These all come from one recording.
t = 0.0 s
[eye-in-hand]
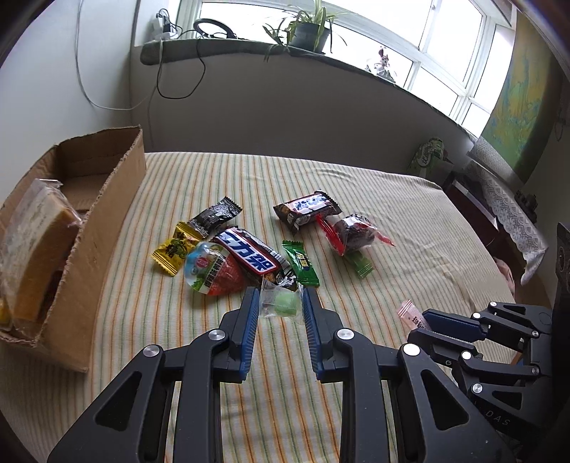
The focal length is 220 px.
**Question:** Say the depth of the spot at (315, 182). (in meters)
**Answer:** The z-distance from the camera to the spot at (315, 182) is 0.30 m.

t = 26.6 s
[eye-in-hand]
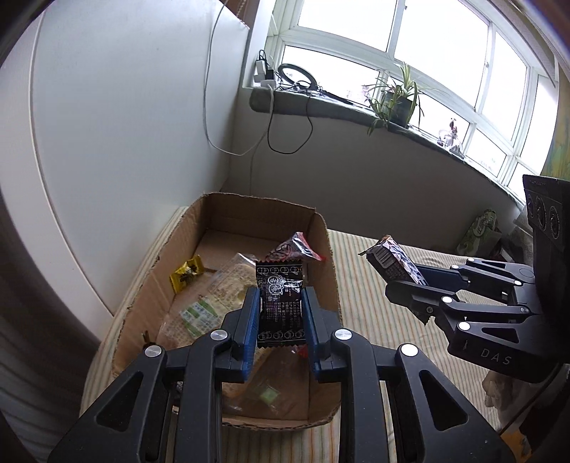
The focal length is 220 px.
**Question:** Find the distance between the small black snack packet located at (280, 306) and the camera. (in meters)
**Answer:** The distance between the lens and the small black snack packet located at (280, 306) is 0.11 m.

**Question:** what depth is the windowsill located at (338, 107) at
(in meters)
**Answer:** From the lens, the windowsill located at (338, 107) is about 0.56 m away.

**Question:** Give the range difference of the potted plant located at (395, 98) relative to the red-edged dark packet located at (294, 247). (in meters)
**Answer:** Taking the red-edged dark packet located at (294, 247) as the reference, the potted plant located at (395, 98) is farther away by 0.27 m.

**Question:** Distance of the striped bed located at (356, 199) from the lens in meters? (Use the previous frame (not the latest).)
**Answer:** Along the camera's viewing axis, the striped bed located at (356, 199) is 0.29 m out.

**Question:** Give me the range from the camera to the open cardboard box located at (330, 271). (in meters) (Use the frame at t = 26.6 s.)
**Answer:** The distance between the lens and the open cardboard box located at (330, 271) is 0.22 m.

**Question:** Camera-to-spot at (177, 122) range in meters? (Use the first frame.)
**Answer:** The range from the camera to the spot at (177, 122) is 0.55 m.

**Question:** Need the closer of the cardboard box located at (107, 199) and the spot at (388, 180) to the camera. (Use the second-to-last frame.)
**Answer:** Between the cardboard box located at (107, 199) and the spot at (388, 180), the lens is nearest to the cardboard box located at (107, 199).

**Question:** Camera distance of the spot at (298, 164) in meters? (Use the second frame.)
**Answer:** The distance between the lens and the spot at (298, 164) is 0.67 m.

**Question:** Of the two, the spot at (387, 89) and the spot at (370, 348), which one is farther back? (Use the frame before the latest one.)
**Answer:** Measured from the camera, the farther of the spot at (387, 89) and the spot at (370, 348) is the spot at (387, 89).

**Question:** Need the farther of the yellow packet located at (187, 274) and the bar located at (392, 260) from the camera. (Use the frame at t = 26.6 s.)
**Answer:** Ranking the yellow packet located at (187, 274) and the bar located at (392, 260) by depth, the farther comes out as the yellow packet.

